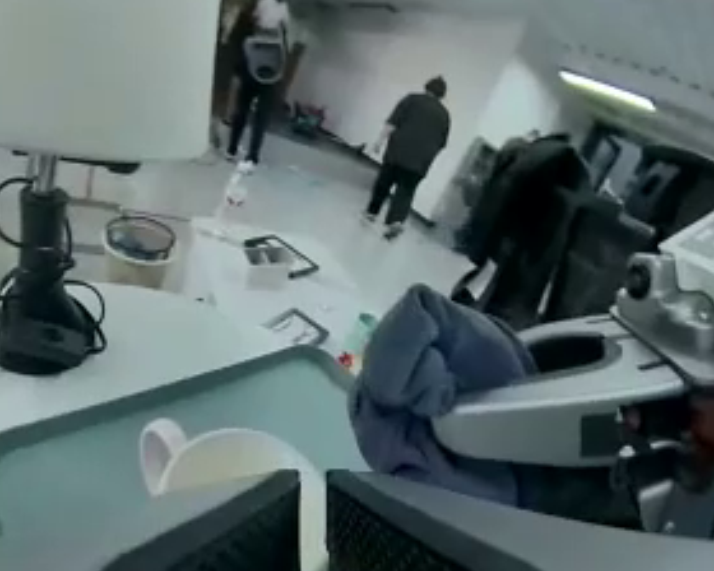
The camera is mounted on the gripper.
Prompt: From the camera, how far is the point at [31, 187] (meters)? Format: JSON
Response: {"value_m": 0.205}

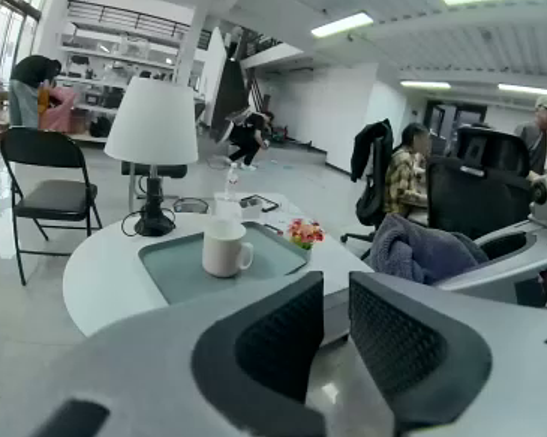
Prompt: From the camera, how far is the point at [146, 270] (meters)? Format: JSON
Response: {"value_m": 0.438}

